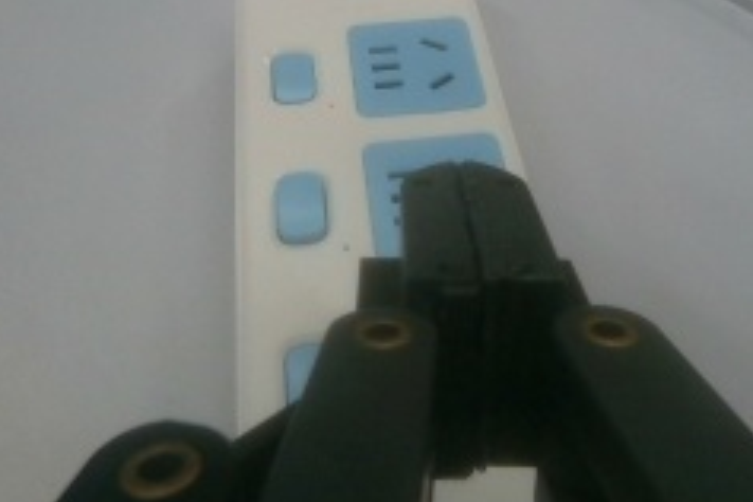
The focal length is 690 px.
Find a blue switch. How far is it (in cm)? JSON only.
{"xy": [300, 189], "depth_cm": 16.5}
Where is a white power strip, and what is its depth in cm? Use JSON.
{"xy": [370, 103], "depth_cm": 18.1}
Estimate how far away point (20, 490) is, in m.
0.155
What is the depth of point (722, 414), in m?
0.059
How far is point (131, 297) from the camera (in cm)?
18.2
